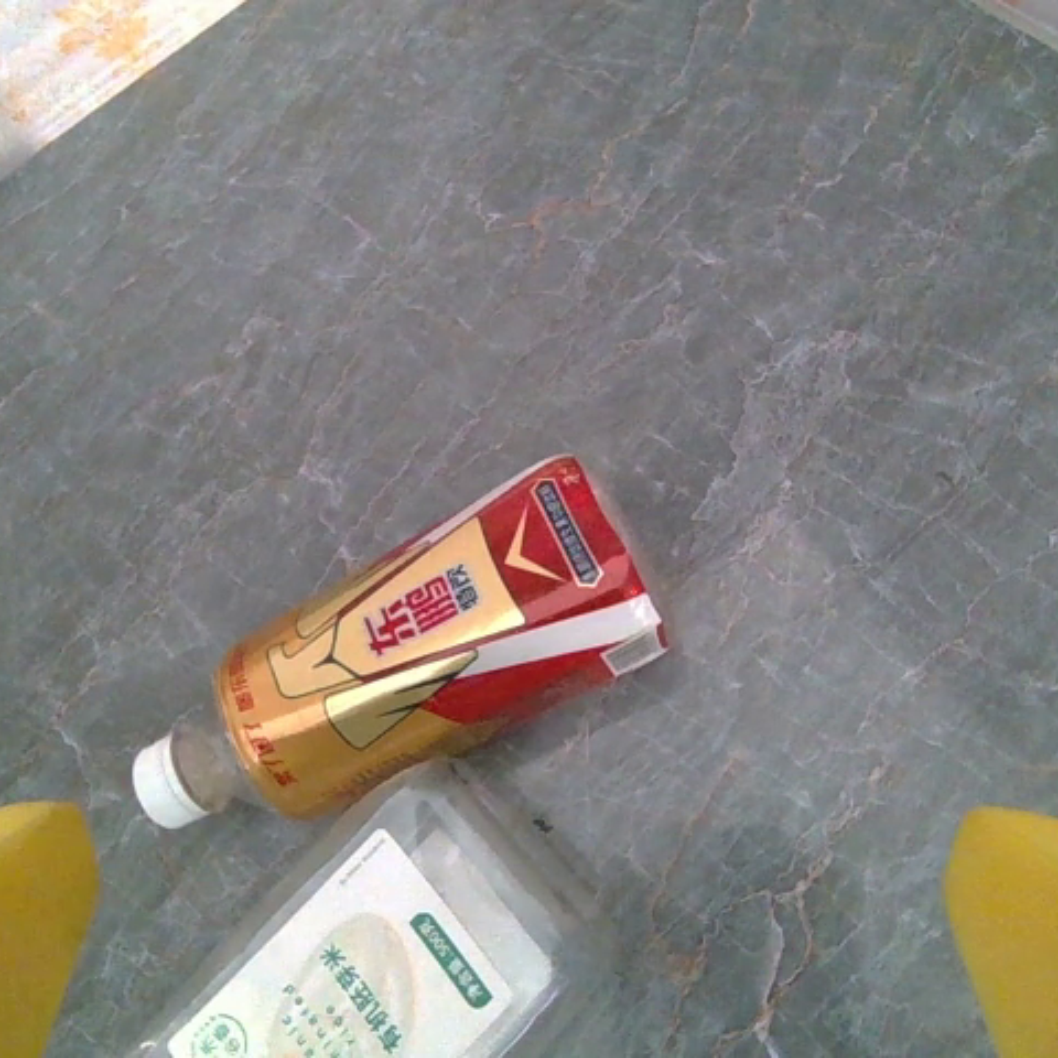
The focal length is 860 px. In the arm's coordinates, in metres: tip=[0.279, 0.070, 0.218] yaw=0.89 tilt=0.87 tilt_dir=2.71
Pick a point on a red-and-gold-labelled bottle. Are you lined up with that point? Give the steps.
Red-and-gold-labelled bottle: pixel (411, 651)
Going straight down, the gripper lands at: (697, 856)
Offset right in the image: about -0.074 m
Offset up in the image: about 0.057 m
Image right, in the arm's axes = (cos(yaw), sin(yaw)) = (cos(0.89), sin(0.89)) = (0.629, 0.777)
Image up, in the arm's axes = (-sin(yaw), cos(yaw)) = (-0.777, 0.629)
Move = offset right * image right + offset up * image up = -0.074 * (0.629, 0.777) + 0.057 * (-0.777, 0.629) = (-0.091, -0.022) m
Goal = tip + move = (0.279, 0.070) + (-0.091, -0.022) = (0.188, 0.048) m
Length of the move = sqrt((-0.091)^2 + (-0.022)^2) = 0.094 m
Lined up (within 0.02 m)? 0.094 >= 0.02, so no
